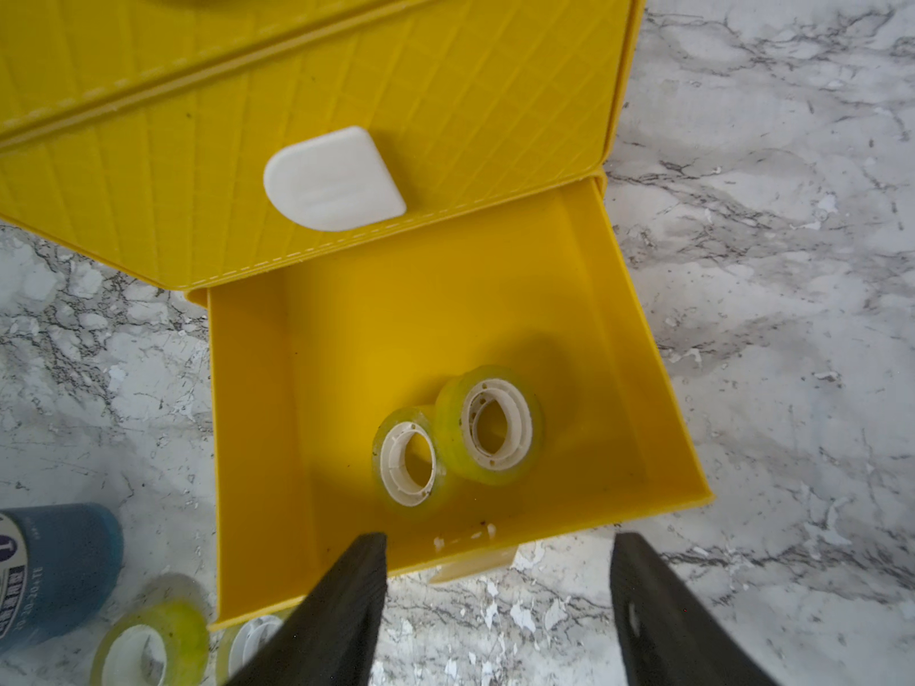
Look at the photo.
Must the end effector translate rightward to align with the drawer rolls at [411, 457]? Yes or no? no
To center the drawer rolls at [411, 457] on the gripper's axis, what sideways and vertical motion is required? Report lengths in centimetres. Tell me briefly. You'd move 4.0 centimetres to the left and 5.2 centimetres down.
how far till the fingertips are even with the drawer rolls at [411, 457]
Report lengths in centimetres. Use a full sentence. The remaining forward travel before the fingers are even with the drawer rolls at [411, 457] is 9.1 centimetres.
